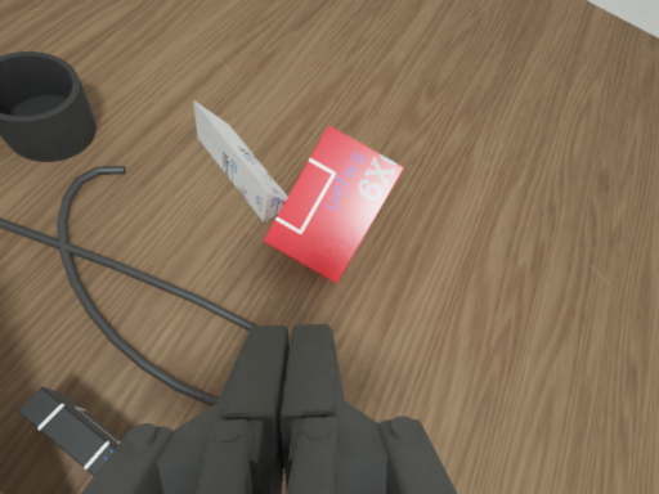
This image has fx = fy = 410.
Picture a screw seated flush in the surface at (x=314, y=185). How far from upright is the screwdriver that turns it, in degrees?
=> roughly 32°
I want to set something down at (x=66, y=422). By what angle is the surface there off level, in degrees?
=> roughly 0°
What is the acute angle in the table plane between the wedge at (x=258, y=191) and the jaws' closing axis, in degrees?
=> roughly 53°
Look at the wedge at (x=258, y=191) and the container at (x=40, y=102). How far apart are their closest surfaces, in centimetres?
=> roughly 7.3 cm
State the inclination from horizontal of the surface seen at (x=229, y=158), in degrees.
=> roughly 89°
